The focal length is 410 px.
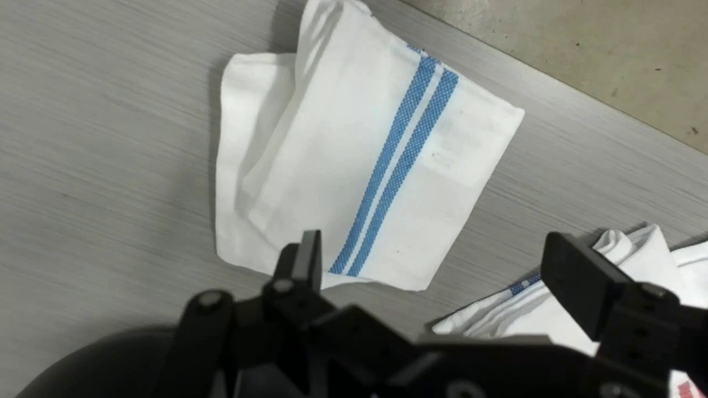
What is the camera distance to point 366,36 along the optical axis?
8.83 inches

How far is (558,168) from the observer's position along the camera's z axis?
0.909ft

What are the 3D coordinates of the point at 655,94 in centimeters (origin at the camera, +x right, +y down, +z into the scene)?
(75.2, -26.7, 102.1)

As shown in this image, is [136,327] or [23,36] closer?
[23,36]

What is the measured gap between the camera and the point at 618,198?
0.940ft

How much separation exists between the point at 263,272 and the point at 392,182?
0.115 meters

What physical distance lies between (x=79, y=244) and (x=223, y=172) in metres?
0.119

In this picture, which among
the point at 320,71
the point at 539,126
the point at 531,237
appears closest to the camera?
the point at 320,71

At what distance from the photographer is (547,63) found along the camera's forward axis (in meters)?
0.992

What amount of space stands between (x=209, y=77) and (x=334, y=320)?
20.3 centimetres

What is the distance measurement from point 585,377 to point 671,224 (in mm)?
283

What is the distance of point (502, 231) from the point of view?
294 millimetres

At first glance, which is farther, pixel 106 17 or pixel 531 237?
pixel 531 237

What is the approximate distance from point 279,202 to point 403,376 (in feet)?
0.640

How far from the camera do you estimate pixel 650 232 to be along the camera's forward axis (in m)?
0.290

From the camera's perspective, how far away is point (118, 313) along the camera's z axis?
30.6 cm

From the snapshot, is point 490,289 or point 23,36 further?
point 490,289

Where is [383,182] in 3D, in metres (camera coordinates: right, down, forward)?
(0.017, -0.012, 0.262)

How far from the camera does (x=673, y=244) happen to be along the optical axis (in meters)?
0.300

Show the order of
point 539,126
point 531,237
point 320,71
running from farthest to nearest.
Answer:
point 531,237
point 539,126
point 320,71

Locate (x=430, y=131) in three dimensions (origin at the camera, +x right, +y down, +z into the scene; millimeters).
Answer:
(45, -42, 249)

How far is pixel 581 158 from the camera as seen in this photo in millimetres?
275

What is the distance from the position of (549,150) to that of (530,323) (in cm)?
13.5
